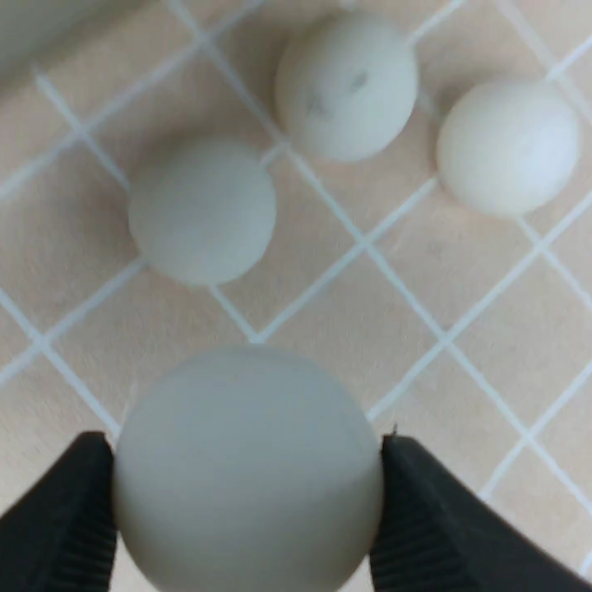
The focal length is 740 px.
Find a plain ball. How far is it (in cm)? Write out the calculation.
Location: (249, 474)
Edge pixels: (114, 469), (381, 469)
Size in the image = 381 - 114 = 267 px
Real size ≈ 3.7 cm
Depth = focal length × real size / size in the image = 740 × 3.7 / 267 = 10.3 cm
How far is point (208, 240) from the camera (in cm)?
18.3
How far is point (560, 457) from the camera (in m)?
0.233
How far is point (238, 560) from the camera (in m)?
0.094
